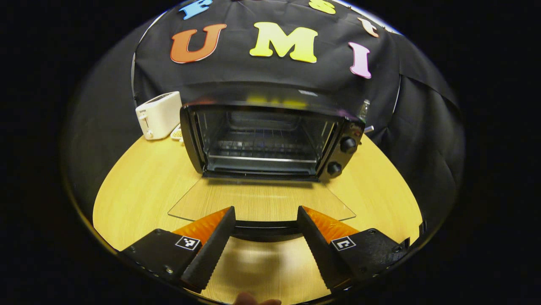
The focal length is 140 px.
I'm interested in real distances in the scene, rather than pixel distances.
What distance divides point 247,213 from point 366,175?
13.67 inches

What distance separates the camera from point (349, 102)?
60.0 cm

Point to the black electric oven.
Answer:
(270, 135)

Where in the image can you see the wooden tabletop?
(139, 187)

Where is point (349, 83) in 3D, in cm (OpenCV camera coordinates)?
(42.6, -43.6, 52.8)

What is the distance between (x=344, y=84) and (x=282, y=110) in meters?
0.628

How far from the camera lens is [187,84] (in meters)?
0.480

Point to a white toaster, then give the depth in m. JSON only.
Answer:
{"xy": [158, 114], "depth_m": 0.316}

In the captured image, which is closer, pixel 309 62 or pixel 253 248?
pixel 253 248

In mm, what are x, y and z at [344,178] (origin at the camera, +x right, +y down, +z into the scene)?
(195, 68, 308)

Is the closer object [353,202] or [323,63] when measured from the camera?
[353,202]

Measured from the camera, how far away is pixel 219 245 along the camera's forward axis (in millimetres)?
85

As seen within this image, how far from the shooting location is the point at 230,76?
1.632ft

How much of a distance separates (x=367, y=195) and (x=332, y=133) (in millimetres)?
219

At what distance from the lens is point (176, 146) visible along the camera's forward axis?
35.5 cm

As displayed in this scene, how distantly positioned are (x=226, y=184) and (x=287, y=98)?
22.9cm

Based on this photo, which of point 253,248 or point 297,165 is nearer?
point 253,248

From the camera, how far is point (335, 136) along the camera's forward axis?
0.208m

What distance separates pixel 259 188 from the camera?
0.275 m

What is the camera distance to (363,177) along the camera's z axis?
1.034 ft
